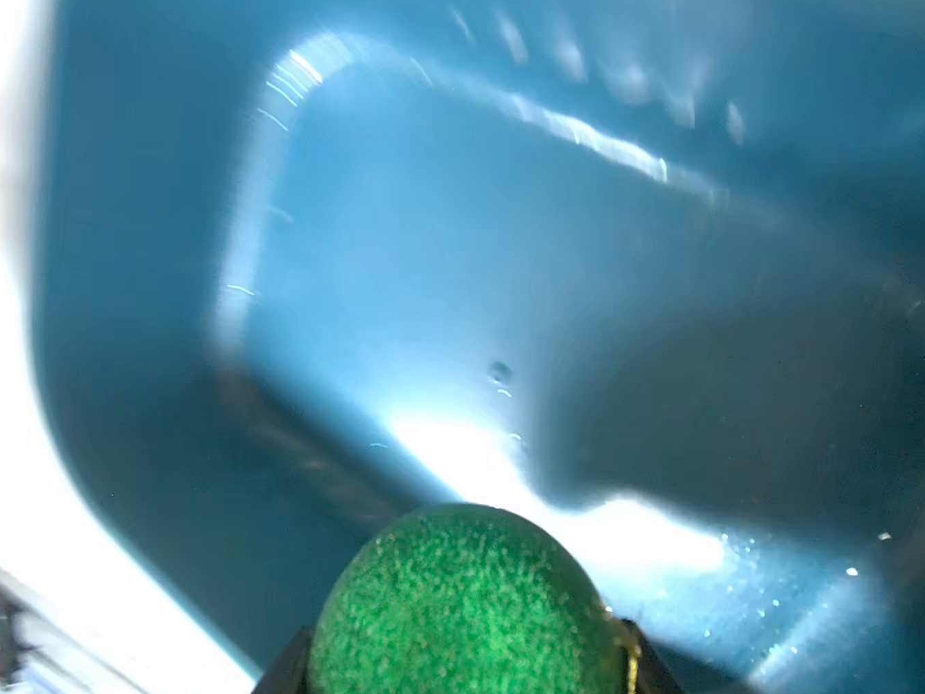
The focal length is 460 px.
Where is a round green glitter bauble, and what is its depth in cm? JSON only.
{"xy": [467, 658], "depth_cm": 7.7}
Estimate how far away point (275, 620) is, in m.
0.144
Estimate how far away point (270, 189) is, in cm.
16.1
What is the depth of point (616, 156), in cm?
12.1
